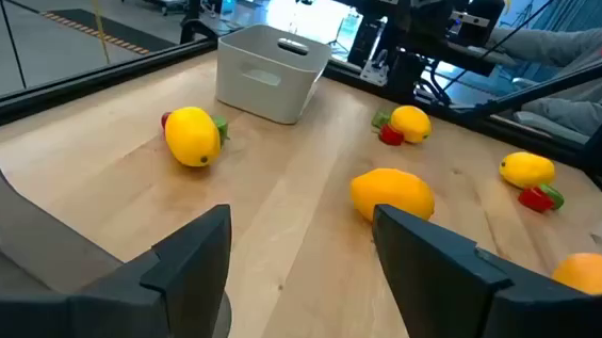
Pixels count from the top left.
Operator: When the orange fruit at x=582, y=272 is dragged toward the photo's centre, which side of it trails, left or right?
Robot: right
Operator: If the yellow lemon-sized fruit at x=191, y=131 were exchanged with the orange fruit at x=582, y=272, would the yellow lemon-sized fruit at x=191, y=131 have to travel leftward in the camera's view?
Robot: no
Operator: Turn the image upside down: which of the yellow lemon-sized fruit at x=191, y=131 or the orange fruit at x=582, y=272 would now appear lower?
Robot: the yellow lemon-sized fruit
